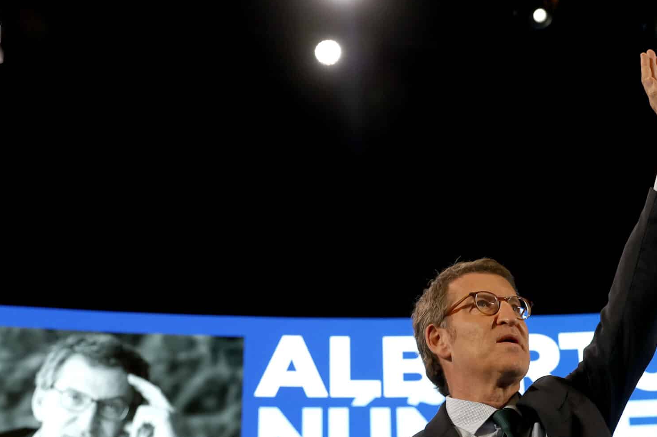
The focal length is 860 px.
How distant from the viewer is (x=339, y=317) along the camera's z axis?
18.3ft

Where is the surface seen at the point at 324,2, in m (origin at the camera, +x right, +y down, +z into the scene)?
(-0.02, -1.14, 4.52)

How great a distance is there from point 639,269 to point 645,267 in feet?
0.04

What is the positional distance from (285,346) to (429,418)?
3.02ft

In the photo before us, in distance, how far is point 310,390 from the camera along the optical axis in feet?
16.2

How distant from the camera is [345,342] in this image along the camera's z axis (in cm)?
504

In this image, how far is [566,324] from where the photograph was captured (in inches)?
193

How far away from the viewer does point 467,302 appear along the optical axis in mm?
1876

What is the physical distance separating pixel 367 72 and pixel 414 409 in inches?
77.1

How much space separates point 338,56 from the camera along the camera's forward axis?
484 centimetres

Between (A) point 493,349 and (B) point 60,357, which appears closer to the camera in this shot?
(A) point 493,349

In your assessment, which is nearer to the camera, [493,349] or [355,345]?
[493,349]

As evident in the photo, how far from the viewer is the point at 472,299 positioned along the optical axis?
1.87 m

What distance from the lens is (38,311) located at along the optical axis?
4.91 meters

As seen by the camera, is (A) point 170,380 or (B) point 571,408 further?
(A) point 170,380

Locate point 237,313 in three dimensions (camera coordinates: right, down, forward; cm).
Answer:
(-59, 62, 555)

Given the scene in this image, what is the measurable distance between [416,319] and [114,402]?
3.17 metres

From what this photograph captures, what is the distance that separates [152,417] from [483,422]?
3.47 meters

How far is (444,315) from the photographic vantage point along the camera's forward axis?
1.92m

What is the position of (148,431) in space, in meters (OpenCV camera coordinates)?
(-1.01, 1.20, 4.77)

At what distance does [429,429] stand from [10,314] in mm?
3765
